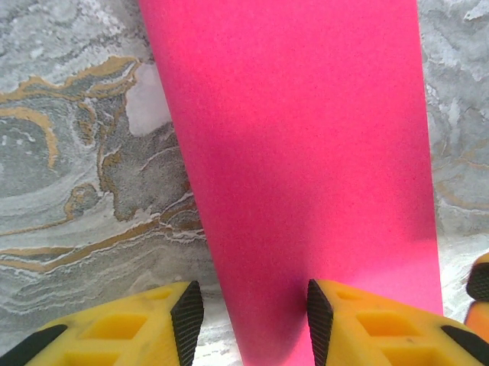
Q1. Work out how far the gripper fingertips are from the pink paper near <296, 97>. Roughly is fine.
A1. Around 62 millimetres to the pink paper near <296, 97>.

